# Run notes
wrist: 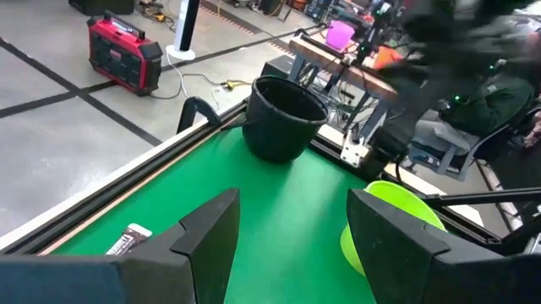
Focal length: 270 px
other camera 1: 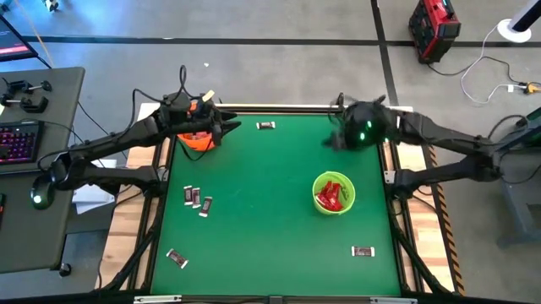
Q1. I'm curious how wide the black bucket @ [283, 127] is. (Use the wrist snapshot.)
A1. 15.4cm.

